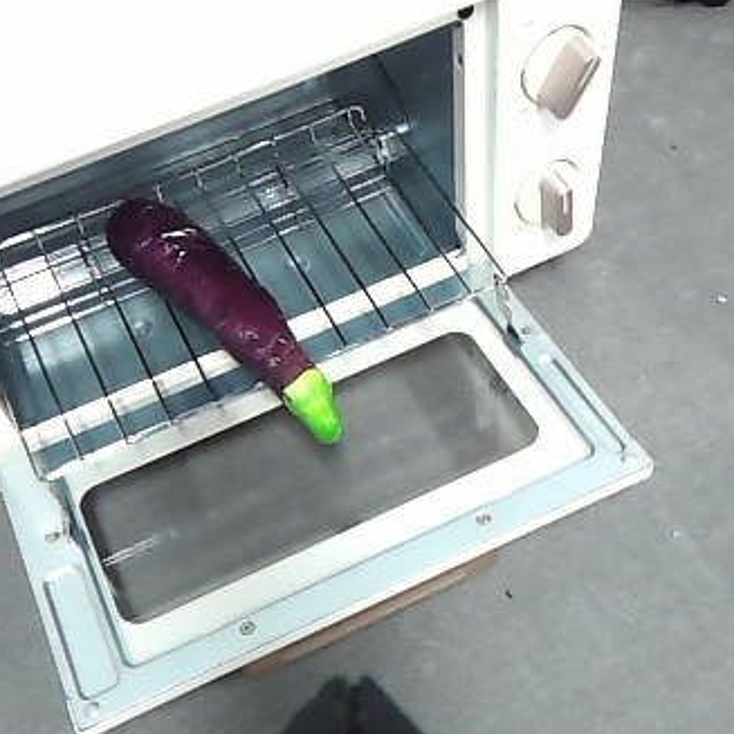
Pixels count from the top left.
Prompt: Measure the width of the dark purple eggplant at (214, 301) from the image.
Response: 32 millimeters

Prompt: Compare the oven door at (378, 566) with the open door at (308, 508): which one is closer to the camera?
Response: the oven door

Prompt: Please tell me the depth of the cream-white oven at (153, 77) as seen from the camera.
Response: 418 millimeters

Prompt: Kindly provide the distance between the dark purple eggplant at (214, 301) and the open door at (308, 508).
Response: 128 millimeters

